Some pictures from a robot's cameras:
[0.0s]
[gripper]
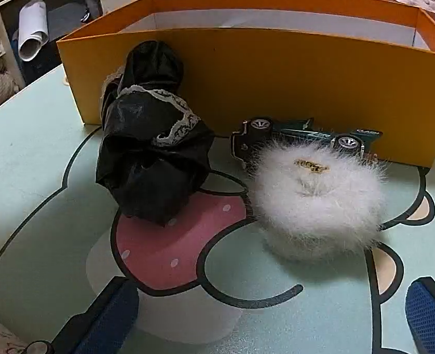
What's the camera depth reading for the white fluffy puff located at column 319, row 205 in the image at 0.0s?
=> 0.111 metres
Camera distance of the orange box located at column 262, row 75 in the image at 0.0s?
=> 0.150 metres
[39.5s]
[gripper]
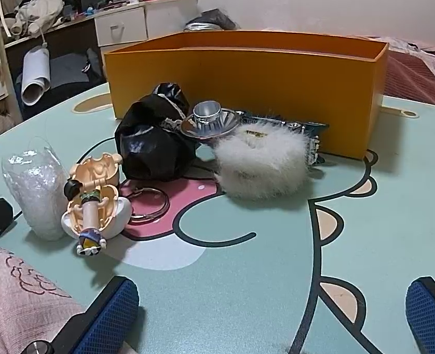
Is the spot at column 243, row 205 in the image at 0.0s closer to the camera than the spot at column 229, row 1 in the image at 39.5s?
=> yes
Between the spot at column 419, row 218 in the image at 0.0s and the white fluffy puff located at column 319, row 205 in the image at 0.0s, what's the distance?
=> 0.060 metres
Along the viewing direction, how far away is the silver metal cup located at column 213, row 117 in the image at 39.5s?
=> 0.180 metres
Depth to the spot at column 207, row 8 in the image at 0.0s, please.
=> 0.258 metres
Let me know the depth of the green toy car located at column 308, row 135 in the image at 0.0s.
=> 0.138 metres
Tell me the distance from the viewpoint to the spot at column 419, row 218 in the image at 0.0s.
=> 0.127 metres
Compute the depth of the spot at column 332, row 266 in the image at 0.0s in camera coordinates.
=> 0.118 metres
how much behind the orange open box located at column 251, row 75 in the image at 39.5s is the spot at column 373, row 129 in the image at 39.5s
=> 0.033 metres
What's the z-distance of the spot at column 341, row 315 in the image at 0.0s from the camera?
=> 0.102 metres
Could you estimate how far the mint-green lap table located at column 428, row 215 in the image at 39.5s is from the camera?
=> 0.142 metres
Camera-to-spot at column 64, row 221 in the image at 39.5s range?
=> 0.141 metres
